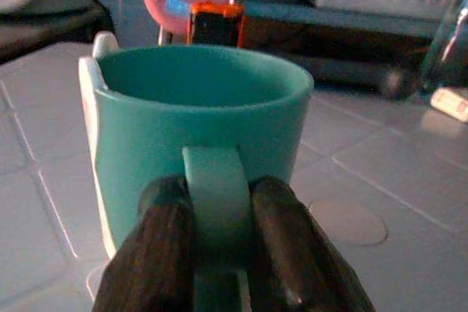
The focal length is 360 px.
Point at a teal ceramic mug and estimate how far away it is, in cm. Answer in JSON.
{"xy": [213, 115], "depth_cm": 9.2}
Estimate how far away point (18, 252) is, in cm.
17.1
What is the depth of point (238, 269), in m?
0.082
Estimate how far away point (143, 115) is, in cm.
9.6
